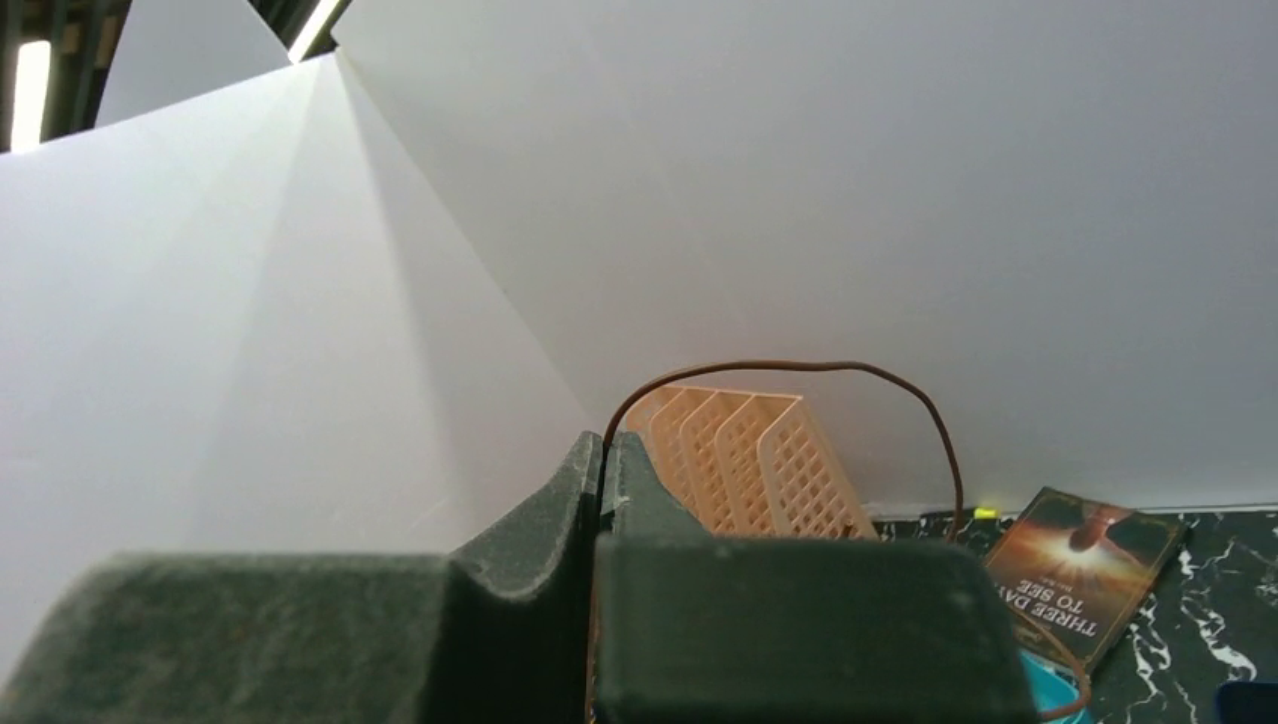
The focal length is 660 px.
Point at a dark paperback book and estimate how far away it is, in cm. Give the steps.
Position in the image: (1076, 561)
Edges: (1027, 508), (1140, 601)
Size in pixels = sqrt((1140 - 1027)**2 + (601 - 508)**2) = 146 px
Physical size ~ 15.2 cm
Depth = focal length * physical size / size in pixels = 660 * 15.2 / 146 = 68.7 cm
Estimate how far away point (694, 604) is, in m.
0.032
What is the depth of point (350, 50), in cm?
96.1
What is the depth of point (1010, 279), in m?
0.669
